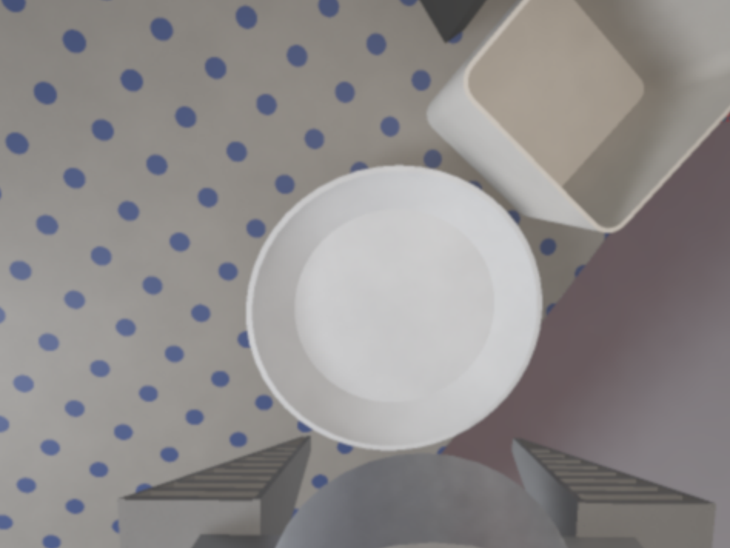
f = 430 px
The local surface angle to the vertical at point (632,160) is 0°.
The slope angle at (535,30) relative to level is 0°.
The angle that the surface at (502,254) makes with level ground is 35°.
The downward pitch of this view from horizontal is 78°.
